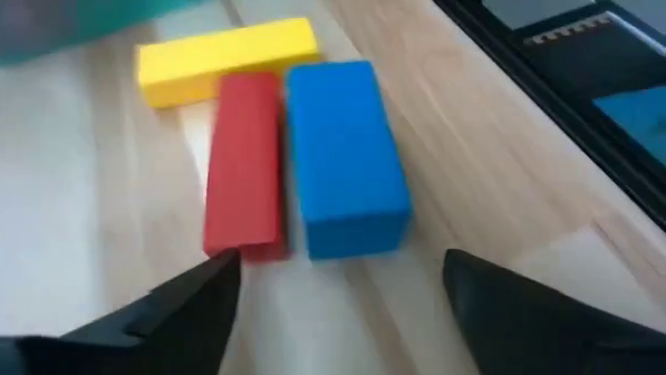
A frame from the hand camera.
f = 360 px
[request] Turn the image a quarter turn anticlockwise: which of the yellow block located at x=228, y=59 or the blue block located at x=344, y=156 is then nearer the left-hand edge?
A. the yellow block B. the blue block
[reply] A.
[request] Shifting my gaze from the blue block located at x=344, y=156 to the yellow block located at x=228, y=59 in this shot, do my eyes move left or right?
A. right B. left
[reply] B.
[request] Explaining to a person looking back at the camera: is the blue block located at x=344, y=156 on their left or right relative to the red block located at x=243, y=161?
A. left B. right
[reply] A.
